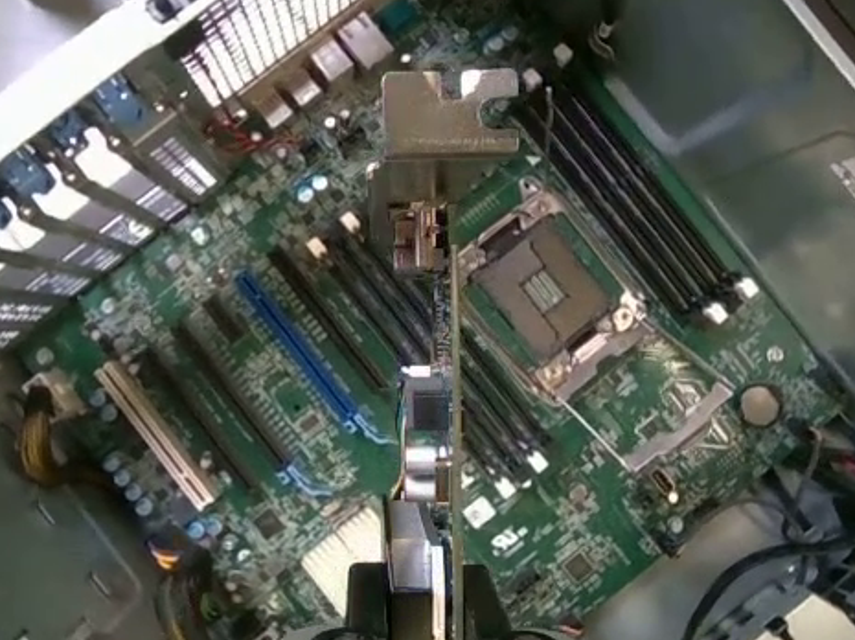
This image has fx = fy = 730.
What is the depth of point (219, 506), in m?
0.363
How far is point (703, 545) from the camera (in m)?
0.370
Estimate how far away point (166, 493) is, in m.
0.363
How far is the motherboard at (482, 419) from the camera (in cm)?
36.8
